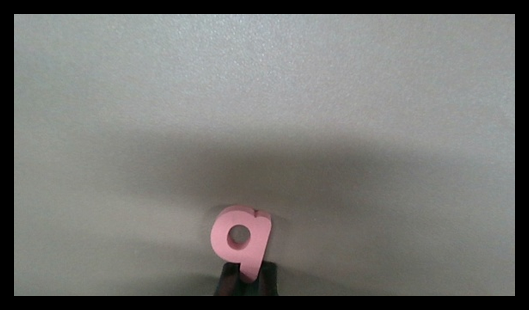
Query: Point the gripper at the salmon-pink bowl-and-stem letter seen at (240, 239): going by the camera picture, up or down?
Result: Up
